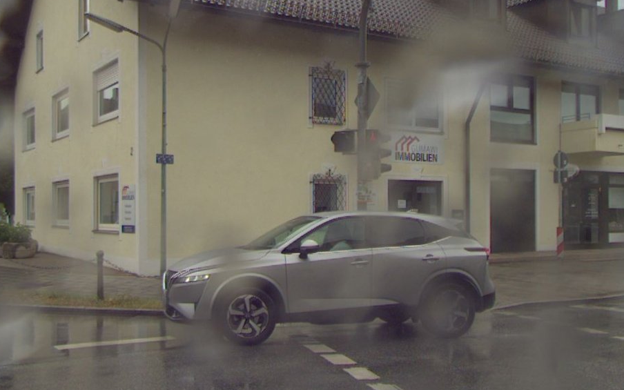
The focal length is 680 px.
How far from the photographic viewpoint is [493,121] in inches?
890

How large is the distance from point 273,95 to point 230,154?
1955 mm

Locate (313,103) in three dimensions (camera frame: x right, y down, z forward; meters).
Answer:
(-0.01, -2.42, 19.04)

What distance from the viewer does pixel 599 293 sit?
47.2ft

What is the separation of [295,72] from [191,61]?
2.97m

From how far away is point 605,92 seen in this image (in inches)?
1016

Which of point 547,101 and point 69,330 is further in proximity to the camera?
point 547,101

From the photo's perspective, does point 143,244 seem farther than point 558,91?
No

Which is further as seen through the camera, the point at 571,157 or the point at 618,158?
the point at 618,158

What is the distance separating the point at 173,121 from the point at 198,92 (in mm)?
968

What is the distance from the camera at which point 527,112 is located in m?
23.5

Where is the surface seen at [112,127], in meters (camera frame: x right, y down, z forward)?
(-4.88, -1.59, 16.20)

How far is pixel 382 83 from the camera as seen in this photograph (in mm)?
19789

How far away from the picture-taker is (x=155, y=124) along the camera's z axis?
15472 millimetres

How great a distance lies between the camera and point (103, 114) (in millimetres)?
17037

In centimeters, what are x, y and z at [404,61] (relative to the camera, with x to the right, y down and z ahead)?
(261, -370, 2016)

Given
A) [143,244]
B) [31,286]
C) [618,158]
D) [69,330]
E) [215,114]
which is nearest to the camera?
[31,286]

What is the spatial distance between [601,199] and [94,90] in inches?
708

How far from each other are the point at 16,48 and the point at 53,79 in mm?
5533

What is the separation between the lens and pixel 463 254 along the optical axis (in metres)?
9.00

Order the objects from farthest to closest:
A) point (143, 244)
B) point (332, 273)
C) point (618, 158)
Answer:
1. point (618, 158)
2. point (143, 244)
3. point (332, 273)

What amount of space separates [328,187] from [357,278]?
10489 millimetres

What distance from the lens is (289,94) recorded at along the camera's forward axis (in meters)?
17.7
